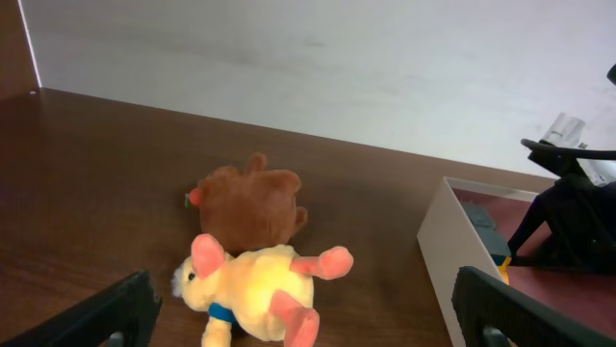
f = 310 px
Prompt: Based on the wrist camera, what up or down move of the end effector aligns it with the yellow plush at (x=253, y=289)? Give it in mm.
Response: Go 97mm down.

Prompt: How far to go forward till I'm level with the brown plush at (x=253, y=218)? Give it in mm.
Response: 171mm in the pointing direction.

Prompt: Relative to my gripper, is the brown plush at (x=253, y=218) on the left or the right?
Response: Left, judging by the image.

Prompt: The yellow plush at (x=253, y=289) — how far ahead of the fingertips along the approach axis? Give it in mm.
Response: 90mm.

Prompt: How far laterally do the gripper fingers have to travel to be aligned with the yellow plush at (x=253, y=289)? Give it in mm.
Response: 38mm to the left to line up with the yellow plush at (x=253, y=289).

